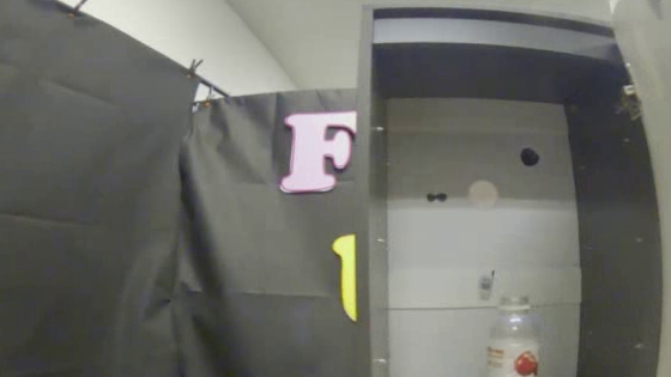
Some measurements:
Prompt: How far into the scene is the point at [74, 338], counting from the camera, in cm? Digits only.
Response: 70.1

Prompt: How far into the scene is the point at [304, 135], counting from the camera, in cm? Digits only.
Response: 128.9

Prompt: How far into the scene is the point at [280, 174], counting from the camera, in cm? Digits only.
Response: 124.7

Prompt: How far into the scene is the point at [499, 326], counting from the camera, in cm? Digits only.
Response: 36.9

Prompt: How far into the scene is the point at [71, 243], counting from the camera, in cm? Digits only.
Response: 77.8

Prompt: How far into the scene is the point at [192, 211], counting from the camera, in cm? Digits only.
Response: 114.7

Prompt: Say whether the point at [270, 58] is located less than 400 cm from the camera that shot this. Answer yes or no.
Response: Yes.

